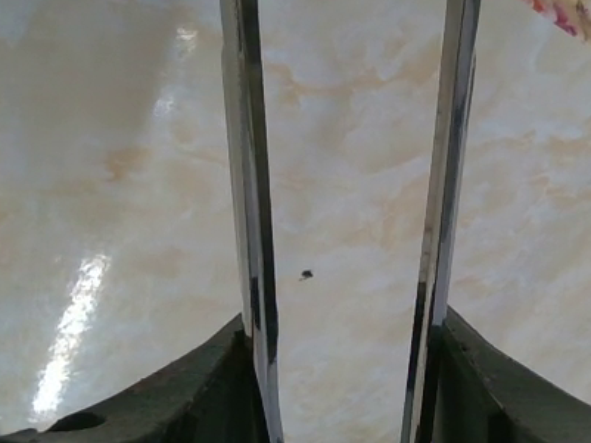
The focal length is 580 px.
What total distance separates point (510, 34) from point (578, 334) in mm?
293

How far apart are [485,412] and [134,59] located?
0.145 m

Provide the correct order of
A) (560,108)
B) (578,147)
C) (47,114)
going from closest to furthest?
(47,114)
(560,108)
(578,147)

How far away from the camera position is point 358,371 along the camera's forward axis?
1.101 feet

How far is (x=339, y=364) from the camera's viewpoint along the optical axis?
0.322 meters

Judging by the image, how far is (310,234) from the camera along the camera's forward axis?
0.817ft

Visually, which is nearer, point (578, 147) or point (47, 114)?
point (47, 114)

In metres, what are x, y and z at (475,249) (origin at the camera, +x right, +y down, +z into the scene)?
(0.096, 0.015, 0.301)

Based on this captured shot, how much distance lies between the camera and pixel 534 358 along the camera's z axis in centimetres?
41.8

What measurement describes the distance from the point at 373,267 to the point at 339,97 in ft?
0.322

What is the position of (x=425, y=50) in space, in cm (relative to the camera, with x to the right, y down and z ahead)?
(4.8, -6.3, 21.0)

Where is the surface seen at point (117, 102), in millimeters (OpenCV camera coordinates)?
(-54, -36, 184)

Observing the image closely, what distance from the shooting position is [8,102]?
0.568 ft

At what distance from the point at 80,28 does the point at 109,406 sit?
12.0 cm

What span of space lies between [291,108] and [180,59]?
0.139ft

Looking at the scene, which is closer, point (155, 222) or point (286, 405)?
point (155, 222)

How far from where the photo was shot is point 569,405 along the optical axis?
0.078 metres

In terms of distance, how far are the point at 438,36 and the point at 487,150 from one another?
0.228 feet

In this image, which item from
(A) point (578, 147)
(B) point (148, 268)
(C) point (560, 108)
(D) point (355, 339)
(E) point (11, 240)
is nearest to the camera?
(E) point (11, 240)

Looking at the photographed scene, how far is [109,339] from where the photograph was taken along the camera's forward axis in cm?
24.6

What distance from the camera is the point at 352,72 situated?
0.674ft

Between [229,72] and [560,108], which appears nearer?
[229,72]

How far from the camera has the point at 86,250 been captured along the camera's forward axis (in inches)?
8.44
